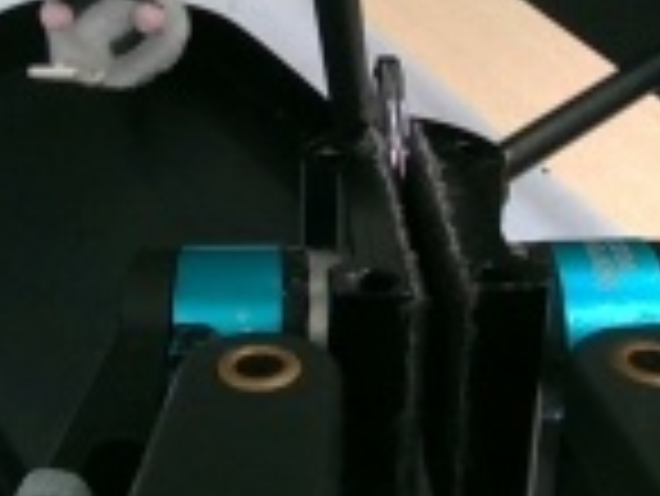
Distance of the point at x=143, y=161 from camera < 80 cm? yes
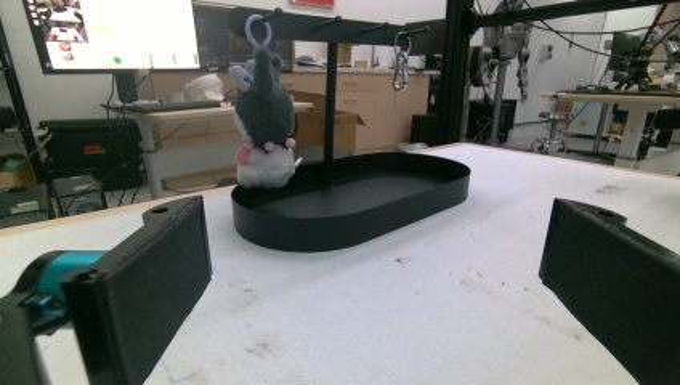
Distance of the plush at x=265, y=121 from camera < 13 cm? no
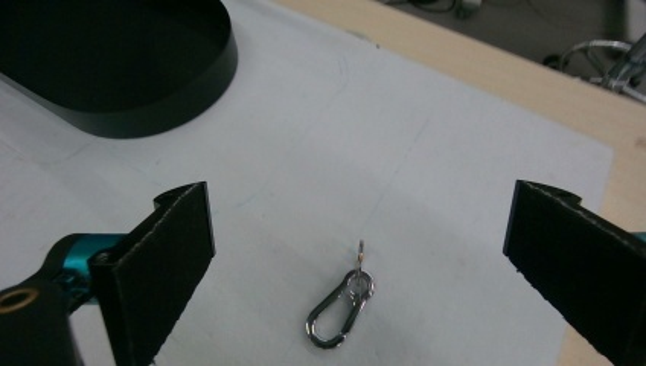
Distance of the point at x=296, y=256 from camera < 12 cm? no
